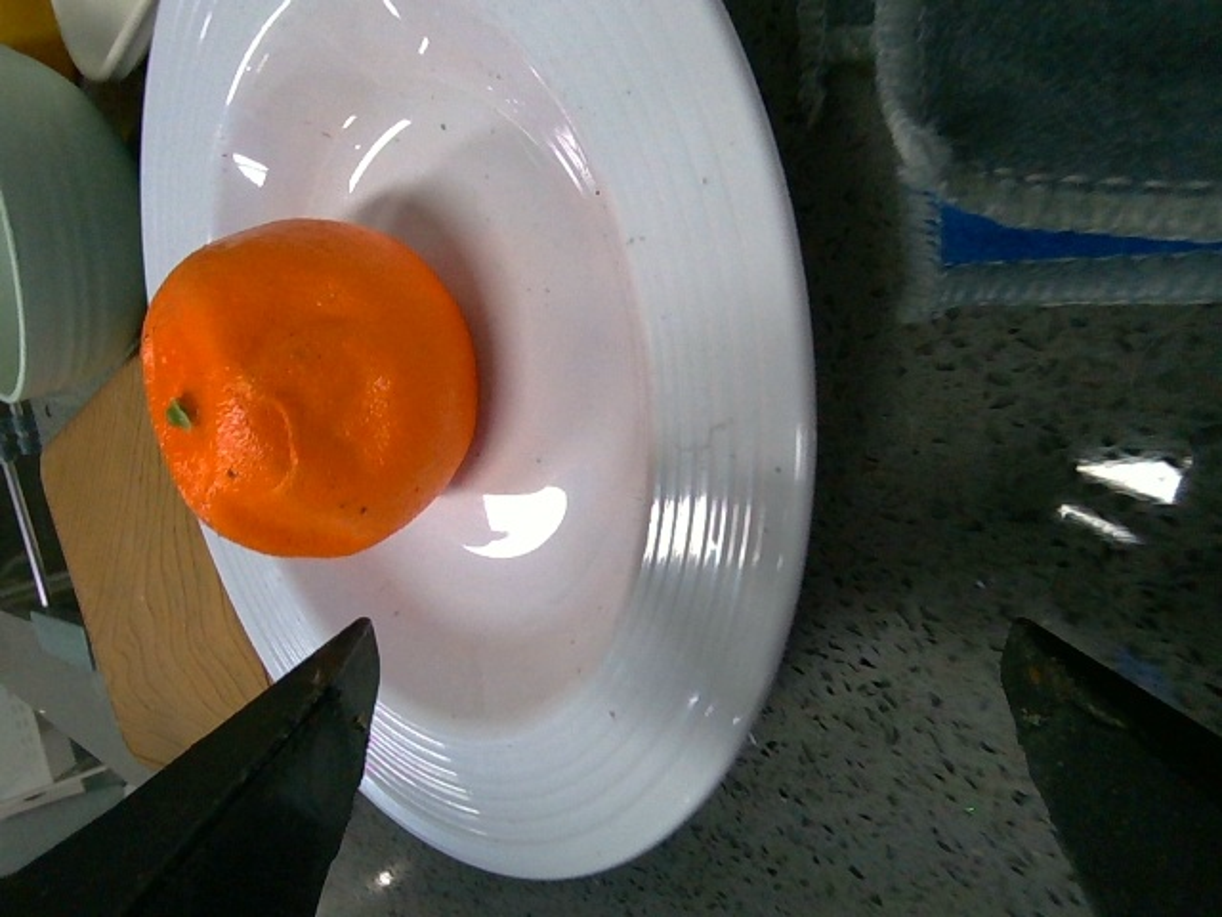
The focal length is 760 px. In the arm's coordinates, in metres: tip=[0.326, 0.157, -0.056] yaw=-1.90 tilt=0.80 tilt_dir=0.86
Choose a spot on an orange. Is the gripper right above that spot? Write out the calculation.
Orange: pixel (308, 354)
Going straight down, the gripper lands at: (732, 606)
Gap right in the image ≈ -0.082 m
Gap up in the image ≈ 0.031 m
Image right, in the arm's axes = (cos(yaw), sin(yaw)) = (cos(-1.90), sin(-1.90)) = (-0.323, -0.946)
Image up, in the arm's axes = (-sin(yaw), cos(yaw)) = (0.946, -0.323)
Move = gap right × image right + gap up × image up = -0.082 × (-0.323, -0.946) + 0.031 × (0.946, -0.323) = (0.056, 0.068) m
Goal = tip + move = (0.326, 0.157) + (0.056, 0.068) = (0.382, 0.225) m
Length of the move = √(0.056² + 0.068²) = 0.088 m
Lined up (within 0.02 m)? 0.088 ≥ 0.02, so no
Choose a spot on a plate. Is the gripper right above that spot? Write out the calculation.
Plate: pixel (583, 612)
Going straight down, the gripper lands at: (732, 606)
Gap right in the image ≈ -0.047 m
Gap up in the image ≈ -0.022 m
Image right, in the arm's axes = (cos(yaw), sin(yaw)) = (cos(-1.90), sin(-1.90)) = (-0.323, -0.946)
Image up, in the arm's axes = (-sin(yaw), cos(yaw)) = (0.946, -0.323)
Move = gap right × image right + gap up × image up = -0.047 × (-0.323, -0.946) + (-0.022) × (0.946, -0.323) = (-0.006, 0.052) m
Goal = tip + move = (0.326, 0.157) + (-0.006, 0.052) = (0.320, 0.209) m
Length of the move = √((-0.006)² + 0.052²) = 0.052 m
Lined up (within 0.02 m)? 0.052 ≥ 0.02, so no
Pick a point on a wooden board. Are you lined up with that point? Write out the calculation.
Wooden board: pixel (180, 667)
Going straight down, the gripper lands at: (732, 606)
Gap right in the image ≈ -0.331 m
Gap up in the image ≈ -0.148 m
Image right, in the arm's axes = (cos(yaw), sin(yaw)) = (cos(-1.90), sin(-1.90)) = (-0.323, -0.946)
Image up, in the arm's axes = (-sin(yaw), cos(yaw)) = (0.946, -0.323)
Move = gap right × image right + gap up × image up = -0.331 × (-0.323, -0.946) + (-0.148) × (0.946, -0.323) = (-0.033, 0.361) m
Goal = tip + move = (0.326, 0.157) + (-0.033, 0.361) = (0.293, 0.518) m
Length of the move = √((-0.033)² + 0.361²) = 0.363 m
Lined up (within 0.02 m)? 0.363 ≥ 0.02, so no
